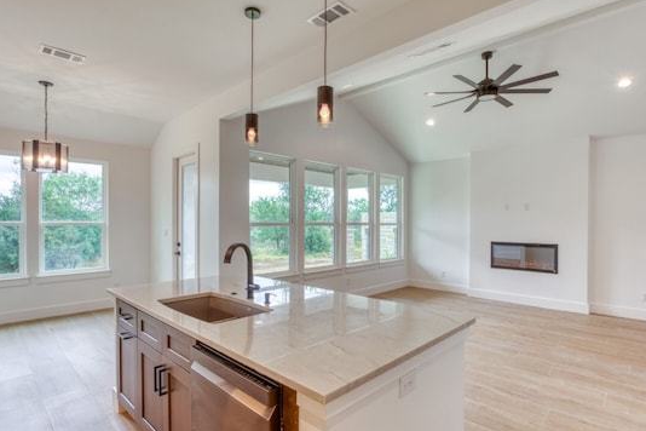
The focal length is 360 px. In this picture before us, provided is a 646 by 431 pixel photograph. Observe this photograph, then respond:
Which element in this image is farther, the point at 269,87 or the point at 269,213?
the point at 269,213

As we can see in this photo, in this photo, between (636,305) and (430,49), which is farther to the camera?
(636,305)

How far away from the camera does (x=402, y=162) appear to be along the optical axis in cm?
748

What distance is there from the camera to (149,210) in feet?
19.7

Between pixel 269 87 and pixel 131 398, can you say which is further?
pixel 269 87

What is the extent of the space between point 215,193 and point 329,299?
2.77 meters

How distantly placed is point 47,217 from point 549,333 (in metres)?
6.98

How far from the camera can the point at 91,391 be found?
9.70 feet

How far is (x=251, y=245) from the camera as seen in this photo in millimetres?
4926

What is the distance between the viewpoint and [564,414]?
8.46 ft

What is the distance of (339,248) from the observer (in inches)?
241

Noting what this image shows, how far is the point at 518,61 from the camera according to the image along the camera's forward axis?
4.37 metres

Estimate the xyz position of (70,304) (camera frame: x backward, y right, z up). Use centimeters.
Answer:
(-524, -370, -131)

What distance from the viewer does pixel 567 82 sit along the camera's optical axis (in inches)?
180

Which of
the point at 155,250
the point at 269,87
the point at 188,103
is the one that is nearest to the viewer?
the point at 269,87

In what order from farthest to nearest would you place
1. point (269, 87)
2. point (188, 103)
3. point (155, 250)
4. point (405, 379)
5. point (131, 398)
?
point (155, 250)
point (188, 103)
point (269, 87)
point (131, 398)
point (405, 379)

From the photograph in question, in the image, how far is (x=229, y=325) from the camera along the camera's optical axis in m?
1.71

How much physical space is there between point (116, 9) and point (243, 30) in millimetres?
924

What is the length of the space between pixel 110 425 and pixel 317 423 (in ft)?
7.03

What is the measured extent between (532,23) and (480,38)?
325 millimetres

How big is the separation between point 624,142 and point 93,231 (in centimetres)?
810

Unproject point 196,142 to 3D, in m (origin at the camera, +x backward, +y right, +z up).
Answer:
(-4.92, -1.72, 0.99)

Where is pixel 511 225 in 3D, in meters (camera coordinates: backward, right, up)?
(-6.14, 3.26, -0.19)
